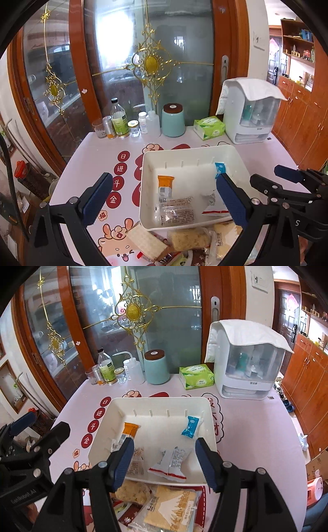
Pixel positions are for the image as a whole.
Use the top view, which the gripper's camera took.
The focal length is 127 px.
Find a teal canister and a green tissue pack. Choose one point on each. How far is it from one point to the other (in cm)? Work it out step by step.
Teal canister: at (173, 120), depth ≈ 53.9 cm
Green tissue pack: at (209, 126), depth ≈ 54.2 cm
Offset across the image ≈ 16.7 cm
Depth offset = 54.2 − 53.9 = 0.3 cm
Straight-line distance = √(offset across the image² + depth offset²) = √(16.7² + 0.3²) = 16.7 cm
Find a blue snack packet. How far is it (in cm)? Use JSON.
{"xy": [219, 168], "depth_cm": 41.2}
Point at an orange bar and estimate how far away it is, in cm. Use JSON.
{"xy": [165, 183], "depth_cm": 38.7}
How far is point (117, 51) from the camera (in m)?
0.45
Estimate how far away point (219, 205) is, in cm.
28.5
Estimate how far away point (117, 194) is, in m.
0.38
